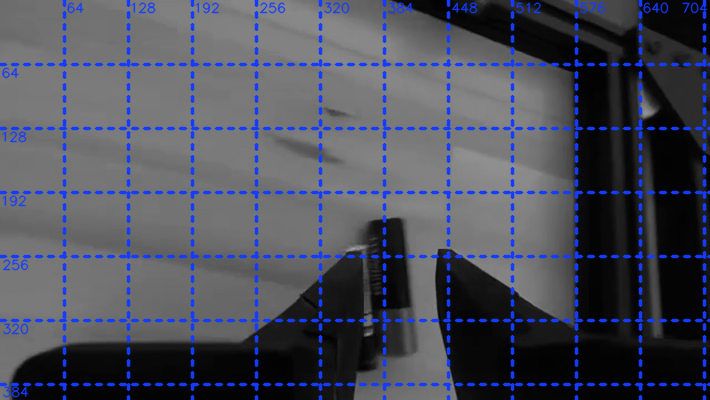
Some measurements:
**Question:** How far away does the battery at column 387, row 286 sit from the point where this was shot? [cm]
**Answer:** Approx. 12.9cm.

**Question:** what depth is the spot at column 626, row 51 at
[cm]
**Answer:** Approx. 18.4cm.

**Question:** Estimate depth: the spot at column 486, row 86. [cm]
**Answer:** Approx. 17.6cm.

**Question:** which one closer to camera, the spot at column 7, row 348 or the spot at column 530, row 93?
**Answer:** The spot at column 7, row 348.

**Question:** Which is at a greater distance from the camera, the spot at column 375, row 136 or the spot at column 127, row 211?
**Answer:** The spot at column 375, row 136.

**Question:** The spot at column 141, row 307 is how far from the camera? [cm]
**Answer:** Approx. 11.4cm.

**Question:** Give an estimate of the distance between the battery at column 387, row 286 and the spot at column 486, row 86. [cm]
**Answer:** Approx. 11.2cm.

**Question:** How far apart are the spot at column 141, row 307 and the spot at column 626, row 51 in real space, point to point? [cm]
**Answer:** Approx. 24.6cm.

